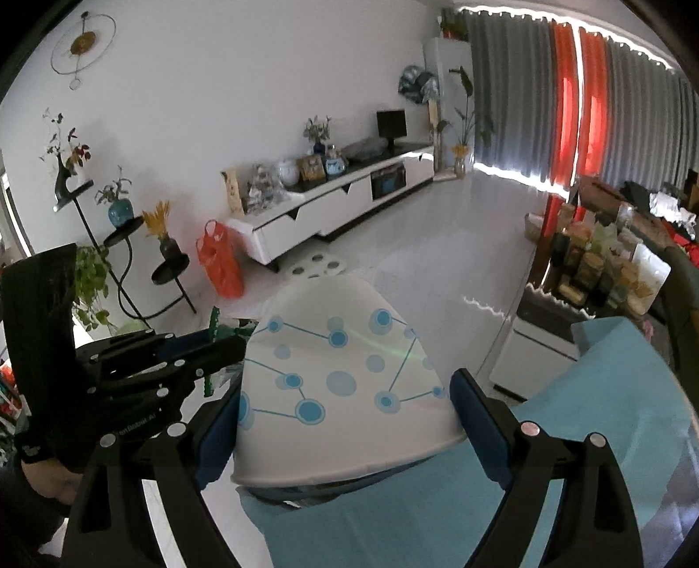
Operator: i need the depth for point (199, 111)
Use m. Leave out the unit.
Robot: 1.208
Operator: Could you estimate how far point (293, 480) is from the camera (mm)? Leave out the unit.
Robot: 71
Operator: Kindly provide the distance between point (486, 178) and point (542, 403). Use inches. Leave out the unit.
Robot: 134.2
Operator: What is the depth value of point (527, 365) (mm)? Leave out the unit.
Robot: 702
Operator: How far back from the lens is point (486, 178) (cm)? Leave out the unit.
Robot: 286.8
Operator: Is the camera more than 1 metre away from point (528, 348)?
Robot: No
